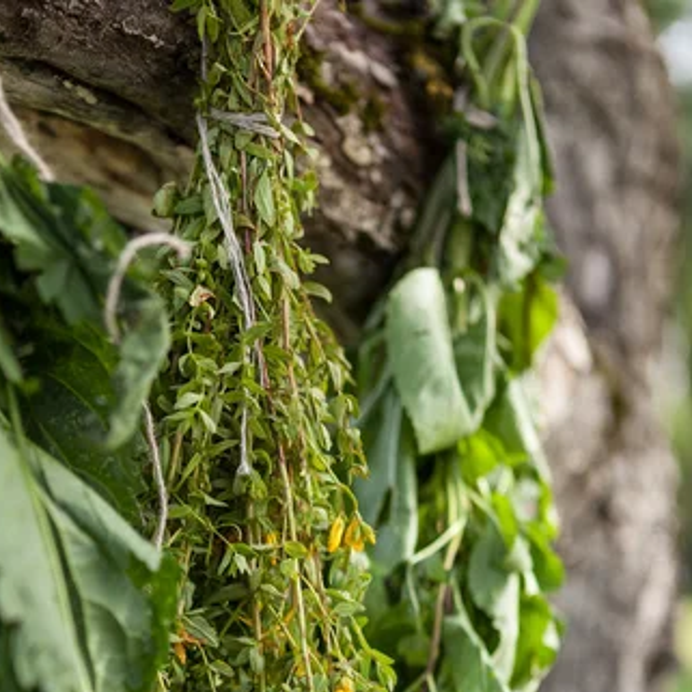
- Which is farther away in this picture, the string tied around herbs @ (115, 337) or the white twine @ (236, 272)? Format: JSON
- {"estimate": "white twine"}
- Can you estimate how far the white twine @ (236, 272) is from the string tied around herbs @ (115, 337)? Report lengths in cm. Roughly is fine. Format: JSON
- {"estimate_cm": 12}
